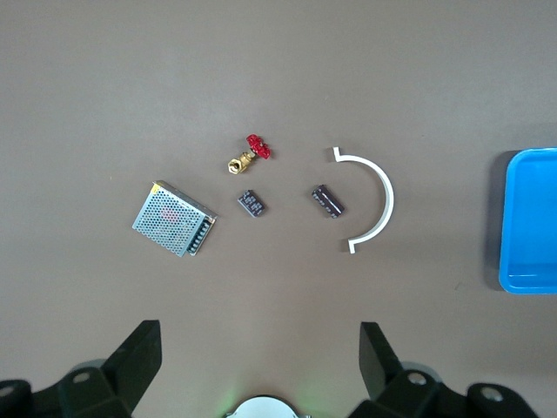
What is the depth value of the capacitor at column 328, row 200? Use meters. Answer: 0.612
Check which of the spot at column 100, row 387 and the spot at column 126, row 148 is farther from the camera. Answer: spot at column 126, row 148
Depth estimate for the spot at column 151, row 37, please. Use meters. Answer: 0.600
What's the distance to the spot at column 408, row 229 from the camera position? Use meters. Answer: 0.638
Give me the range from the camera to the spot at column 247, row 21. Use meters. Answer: 0.585
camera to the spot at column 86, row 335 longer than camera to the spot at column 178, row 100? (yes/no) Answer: Yes.
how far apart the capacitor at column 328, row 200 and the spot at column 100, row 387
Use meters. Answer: 0.534
